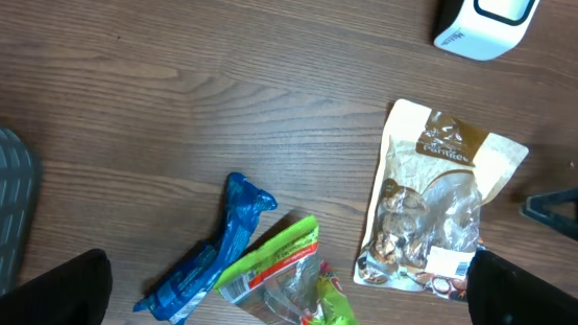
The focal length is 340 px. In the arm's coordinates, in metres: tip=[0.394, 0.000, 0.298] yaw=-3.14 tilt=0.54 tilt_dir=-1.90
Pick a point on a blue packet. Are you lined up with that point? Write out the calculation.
Blue packet: at (174, 298)
Where the gripper would land: (234, 192)
Error right in the image ≈ -0.058 m
Error up in the image ≈ -0.106 m
Image right, in the arm's axes = (cos(yaw), sin(yaw)) = (cos(-3.14), sin(-3.14)) = (-1.000, -0.002)
Image up, in the arm's axes = (-sin(yaw), cos(yaw)) = (0.002, -1.000)
Move = error right × image right + error up × image up = -0.058 × (-1.000, -0.002) + (-0.106) × (0.002, -1.000) = (0.058, 0.106) m
Goal = tip + move = (0.394, 0.000) + (0.058, 0.106) = (0.452, 0.106) m
Distance to move = √(0.058² + 0.106²) = 0.121 m
Lined up (within 0.02 m)? 0.121 ≥ 0.02, so no
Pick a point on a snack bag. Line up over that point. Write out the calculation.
Snack bag: at (448, 164)
Where the gripper would land: (234, 192)
Error right in the image ≈ 0.277 m
Error up in the image ≈ 0.035 m
Image right, in the arm's axes = (cos(yaw), sin(yaw)) = (cos(-3.14), sin(-3.14)) = (-1.000, -0.002)
Image up, in the arm's axes = (-sin(yaw), cos(yaw)) = (0.002, -1.000)
Move = error right × image right + error up × image up = 0.277 × (-1.000, -0.002) + 0.035 × (0.002, -1.000) = (-0.277, -0.036) m
Goal = tip + move = (0.394, 0.000) + (-0.277, -0.036) = (0.117, -0.036) m
Distance to move = √((-0.277)² + (-0.036)²) = 0.279 m
Lined up already (within 0.02 m)? 0.279 ≥ 0.02, so no
